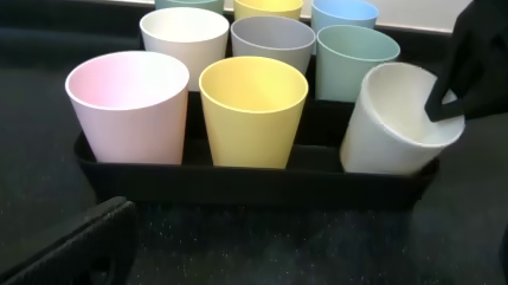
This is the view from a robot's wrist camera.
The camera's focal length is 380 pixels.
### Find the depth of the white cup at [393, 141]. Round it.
26 centimeters

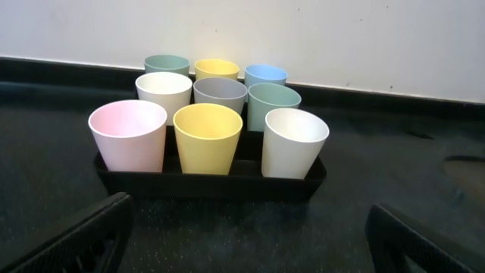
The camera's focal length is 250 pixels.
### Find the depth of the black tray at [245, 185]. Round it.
29 centimeters

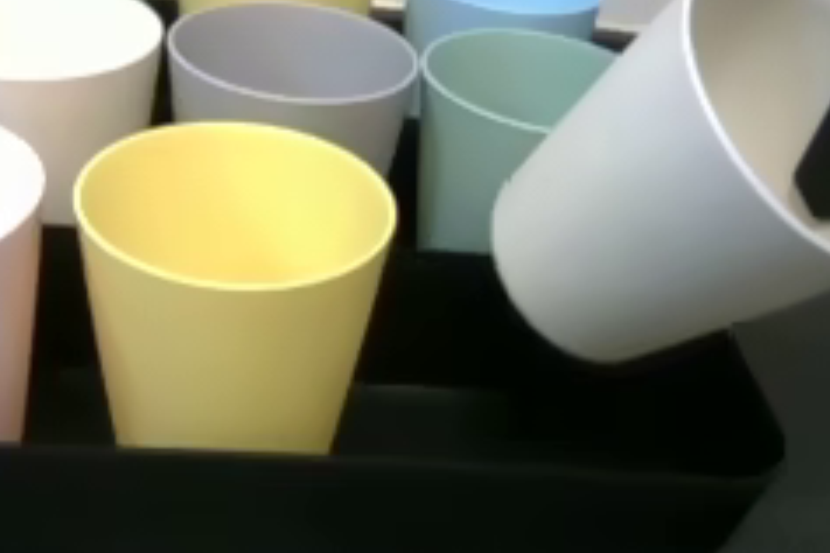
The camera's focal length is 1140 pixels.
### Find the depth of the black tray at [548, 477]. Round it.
28 centimeters

